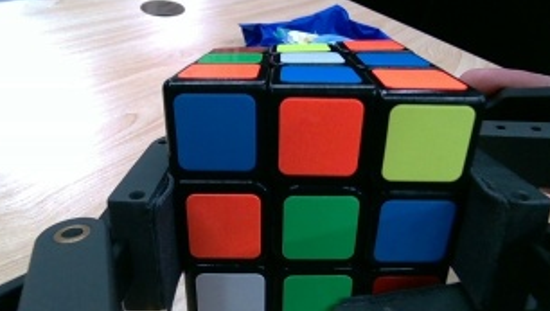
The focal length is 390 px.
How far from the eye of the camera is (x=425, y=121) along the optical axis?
71 mm

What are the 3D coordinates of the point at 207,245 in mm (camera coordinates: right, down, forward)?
(-15, 19, 84)

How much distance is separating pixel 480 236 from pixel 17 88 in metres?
0.325

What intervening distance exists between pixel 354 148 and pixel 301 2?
0.484 meters

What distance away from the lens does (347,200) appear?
7.8cm

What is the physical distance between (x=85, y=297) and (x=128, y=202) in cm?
1.9

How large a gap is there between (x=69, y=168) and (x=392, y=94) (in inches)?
8.81

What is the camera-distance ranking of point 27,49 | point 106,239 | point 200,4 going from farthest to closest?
point 200,4 → point 27,49 → point 106,239

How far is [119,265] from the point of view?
0.229ft

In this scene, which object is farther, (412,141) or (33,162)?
(33,162)

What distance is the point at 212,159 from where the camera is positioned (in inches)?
3.04

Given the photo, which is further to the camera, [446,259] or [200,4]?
[200,4]

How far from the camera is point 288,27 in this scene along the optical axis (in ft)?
1.236

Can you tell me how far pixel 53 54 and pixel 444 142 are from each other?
35.4 cm

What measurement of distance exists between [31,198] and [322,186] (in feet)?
0.663

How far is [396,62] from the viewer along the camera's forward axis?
0.090m

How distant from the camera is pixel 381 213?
0.260ft

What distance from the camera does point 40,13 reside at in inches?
15.28

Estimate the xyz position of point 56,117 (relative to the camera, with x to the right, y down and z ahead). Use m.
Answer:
(-0.154, -0.027, 0.271)

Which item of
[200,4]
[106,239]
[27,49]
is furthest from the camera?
[200,4]

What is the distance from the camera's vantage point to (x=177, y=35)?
0.395 metres

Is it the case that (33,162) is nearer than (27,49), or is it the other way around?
(33,162)

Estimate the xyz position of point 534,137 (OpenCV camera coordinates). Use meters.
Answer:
(0.082, -0.006, 0.124)
